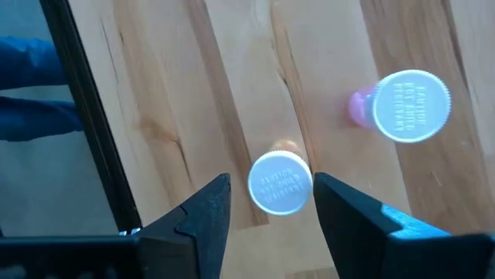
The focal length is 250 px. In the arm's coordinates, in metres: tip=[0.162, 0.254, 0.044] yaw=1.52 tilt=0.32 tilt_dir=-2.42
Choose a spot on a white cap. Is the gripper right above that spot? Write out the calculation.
White cap: at (280, 182)
Spot straight below the gripper: (276, 182)
Error right in the picture: about 0.003 m
Error up in the picture: about 0.002 m
Picture right, in the arm's axes = (cos(yaw), sin(yaw)) = (cos(1.52), sin(1.52)) = (0.051, 0.999)
Picture up, in the arm's axes = (-sin(yaw), cos(yaw)) = (-0.999, 0.051)
Move = error right * picture right + error up * picture up = 0.003 * (0.051, 0.999) + 0.002 * (-0.999, 0.051) = (-0.002, 0.003) m
Goal = tip + move = (0.162, 0.254) + (-0.002, 0.003) = (0.160, 0.257) m
Length of the move = sqrt((-0.002)^2 + 0.003^2) = 0.004 m
Lined up (within 0.02 m)? 0.004 < 0.02, so yes
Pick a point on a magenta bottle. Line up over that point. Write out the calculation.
Magenta bottle: at (410, 107)
Spot straight below the gripper: (276, 182)
Error right in the picture: about 0.049 m
Error up in the picture: about 0.034 m
Picture right, in the arm's axes = (cos(yaw), sin(yaw)) = (cos(1.52), sin(1.52)) = (0.051, 0.999)
Picture up, in the arm's axes = (-sin(yaw), cos(yaw)) = (-0.999, 0.051)
Move = error right * picture right + error up * picture up = 0.049 * (0.051, 0.999) + 0.034 * (-0.999, 0.051) = (-0.031, 0.051) m
Goal = tip + move = (0.162, 0.254) + (-0.031, 0.051) = (0.131, 0.305) m
Length of the move = sqrt((-0.031)^2 + 0.051^2) = 0.060 m
Already lined up (within 0.02 m)? 0.060 >= 0.02, so no
